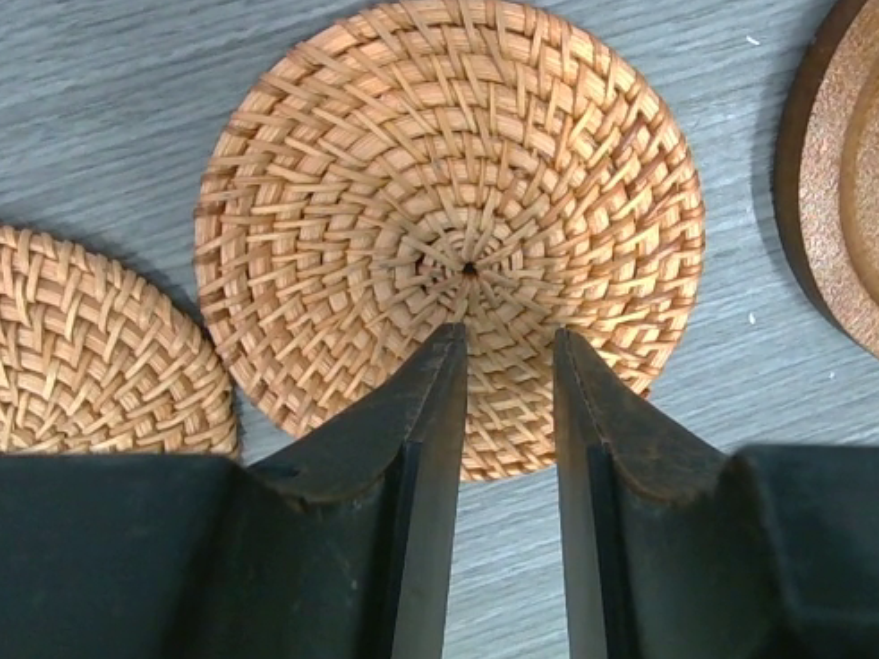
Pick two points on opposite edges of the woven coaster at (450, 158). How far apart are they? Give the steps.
True size ≈ 10.2 cm
Opposite edges: (209, 170), (695, 291)
Apparent size = √((695 − 209)² + (291 − 170)²) = 501 px
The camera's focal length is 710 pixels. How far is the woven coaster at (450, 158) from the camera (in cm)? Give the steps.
Distance = focal length × true size ÷ apparent size = 710 × 10.2 ÷ 501 = 14.5 cm
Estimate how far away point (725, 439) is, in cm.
17.5
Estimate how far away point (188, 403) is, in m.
0.148
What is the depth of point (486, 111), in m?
0.136
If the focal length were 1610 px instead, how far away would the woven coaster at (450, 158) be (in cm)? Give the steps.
Distance = focal length × true size ÷ apparent size = 1610 × 10.2 ÷ 501 = 32.8 cm
